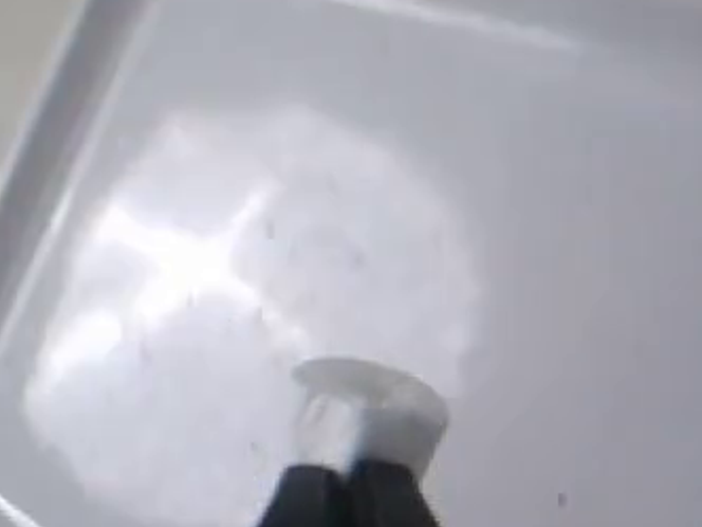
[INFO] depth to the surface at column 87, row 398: 26 centimetres
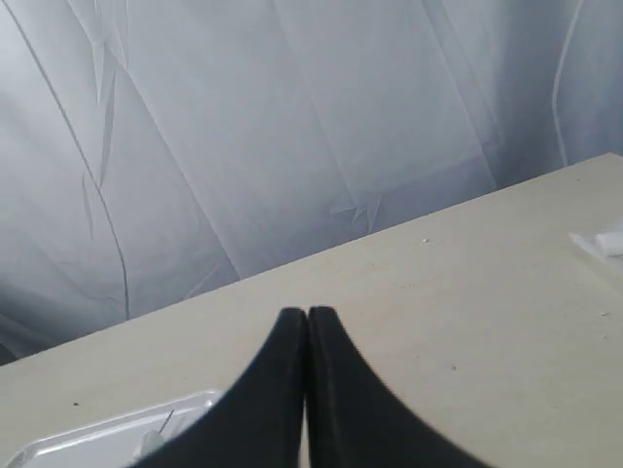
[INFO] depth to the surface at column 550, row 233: 53 centimetres
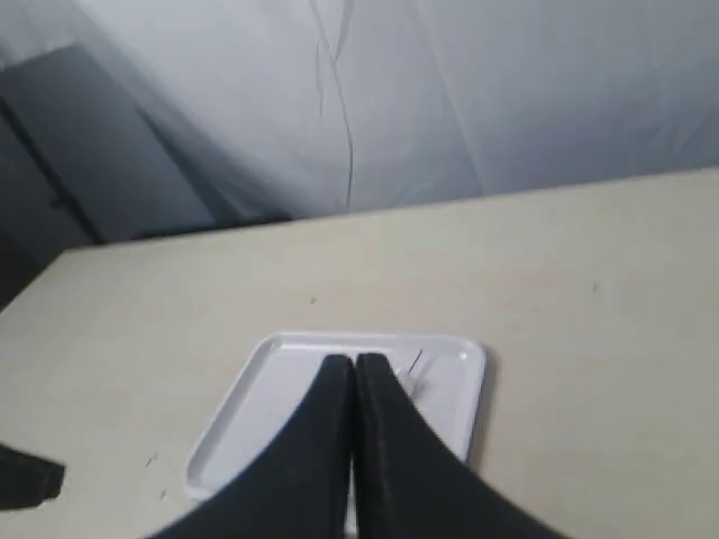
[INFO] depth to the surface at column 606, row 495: 37 centimetres
